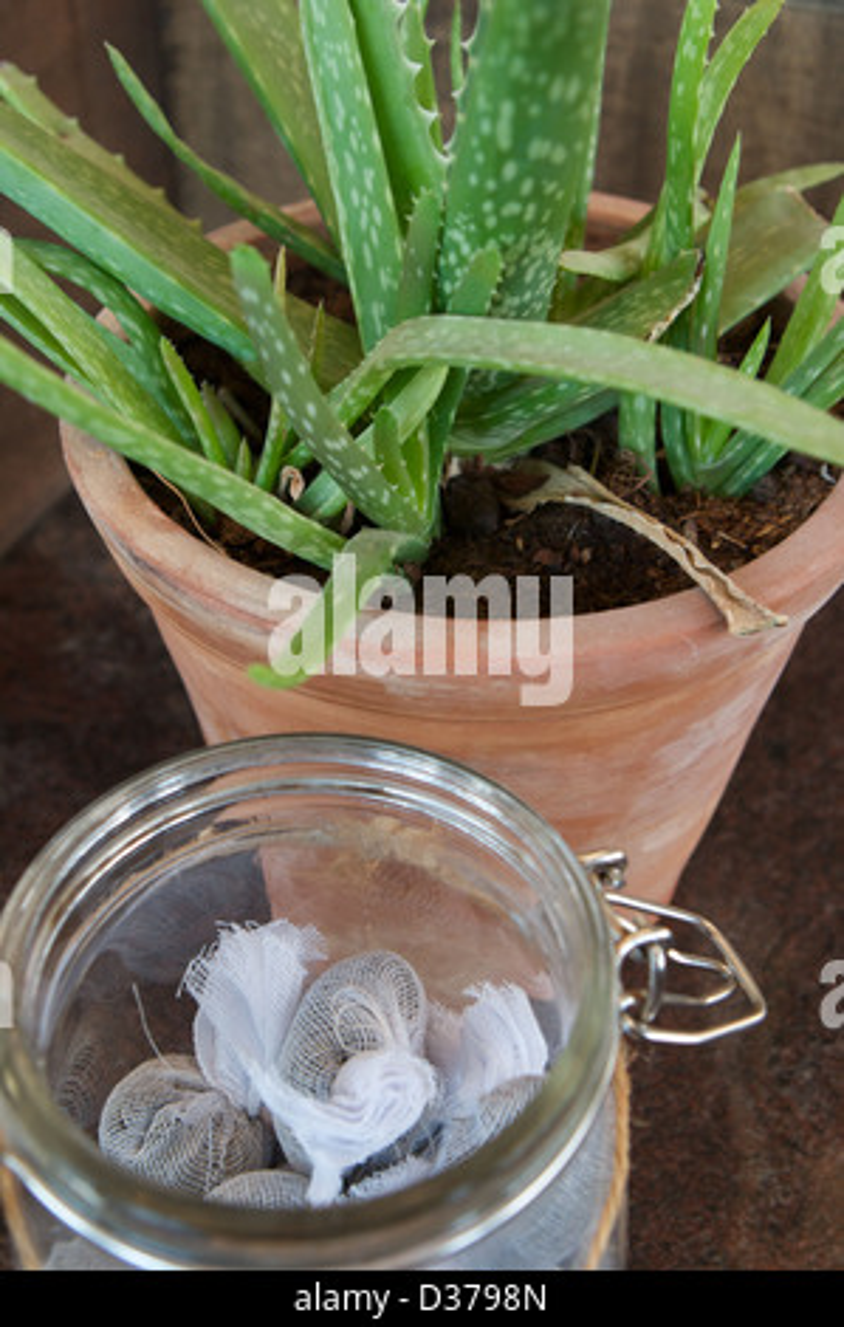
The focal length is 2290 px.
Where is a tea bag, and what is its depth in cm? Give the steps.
Position in the image: (351, 1071)
Edges: (311, 1201), (388, 952)
Apparent size = √((388 - 311)² + (1201 - 952)²) = 261 px
Actual size ≈ 3.9 cm
Depth = focal length · actual size / apparent size = 2290 · 3.9 / 261 = 34.2 cm
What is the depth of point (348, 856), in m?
0.360
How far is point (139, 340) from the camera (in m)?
0.403
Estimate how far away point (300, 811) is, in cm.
35.5
